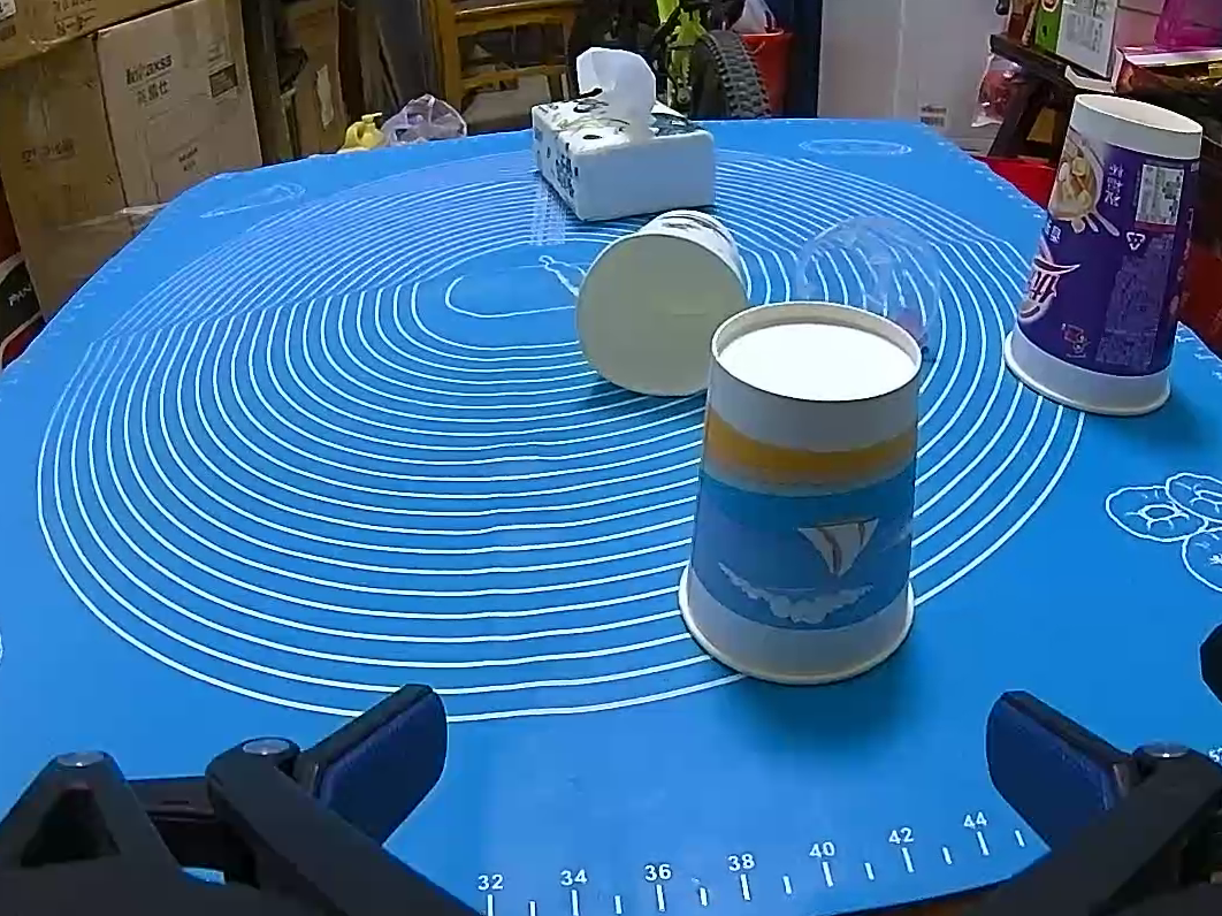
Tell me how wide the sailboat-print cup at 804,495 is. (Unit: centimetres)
5.4 centimetres, roughly.
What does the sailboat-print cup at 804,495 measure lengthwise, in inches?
That's around 4.0 inches.
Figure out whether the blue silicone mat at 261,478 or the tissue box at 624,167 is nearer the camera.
The blue silicone mat is in front.
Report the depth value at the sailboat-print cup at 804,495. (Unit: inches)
Roughly 7.8 inches.
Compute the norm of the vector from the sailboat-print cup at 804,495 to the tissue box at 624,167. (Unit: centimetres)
Around 35.0 centimetres.
